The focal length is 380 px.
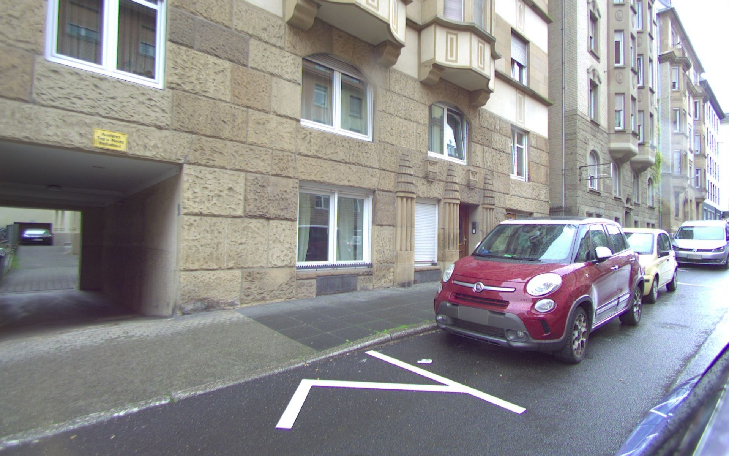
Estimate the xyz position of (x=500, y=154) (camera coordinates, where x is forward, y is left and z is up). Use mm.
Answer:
(12096, -4521, 2120)

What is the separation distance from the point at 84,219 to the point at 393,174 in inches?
420

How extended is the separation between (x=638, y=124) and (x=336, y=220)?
20.3 meters

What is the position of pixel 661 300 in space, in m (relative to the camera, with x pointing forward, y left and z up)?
(7.77, -6.23, -1.51)

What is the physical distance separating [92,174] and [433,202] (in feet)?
25.2

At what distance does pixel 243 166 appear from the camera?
647 centimetres

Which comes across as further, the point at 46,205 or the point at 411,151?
the point at 46,205

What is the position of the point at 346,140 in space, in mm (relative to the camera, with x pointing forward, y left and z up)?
(7948, 280, 1693)

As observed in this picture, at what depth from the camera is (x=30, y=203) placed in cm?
1169

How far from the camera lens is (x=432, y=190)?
386 inches

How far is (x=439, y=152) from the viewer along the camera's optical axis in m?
10.7

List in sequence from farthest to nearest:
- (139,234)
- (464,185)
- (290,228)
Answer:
(464,185), (139,234), (290,228)

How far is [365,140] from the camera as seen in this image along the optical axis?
27.1 feet

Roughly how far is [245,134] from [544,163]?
11756mm

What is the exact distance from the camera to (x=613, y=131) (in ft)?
63.7

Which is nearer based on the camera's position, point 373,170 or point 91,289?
point 373,170

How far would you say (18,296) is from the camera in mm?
11067

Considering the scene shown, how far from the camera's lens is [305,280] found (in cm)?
728

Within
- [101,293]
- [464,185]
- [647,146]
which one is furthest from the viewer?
[647,146]

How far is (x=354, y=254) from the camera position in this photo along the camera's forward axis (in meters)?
8.95

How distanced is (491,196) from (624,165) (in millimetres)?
14365

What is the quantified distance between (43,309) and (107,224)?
4.09 meters

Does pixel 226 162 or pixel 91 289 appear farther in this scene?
pixel 91 289
